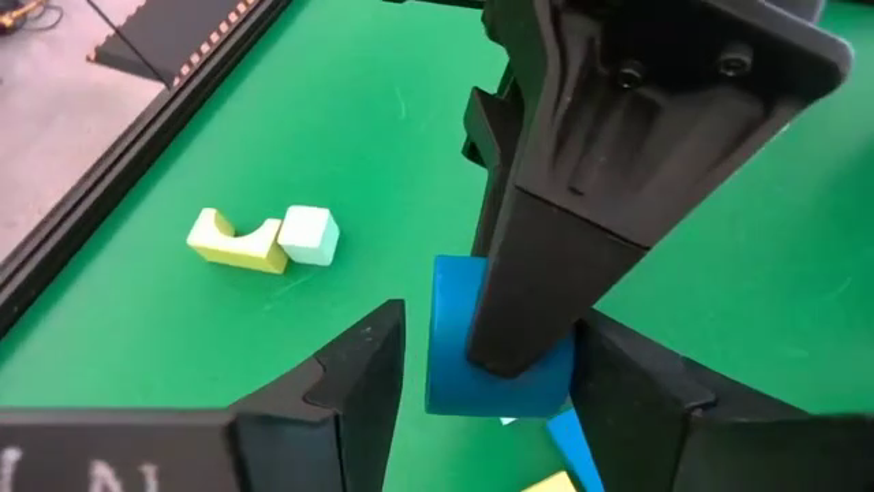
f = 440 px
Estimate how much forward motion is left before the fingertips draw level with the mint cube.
About 17.9 cm.
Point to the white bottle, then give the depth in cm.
I can't spot any white bottle.
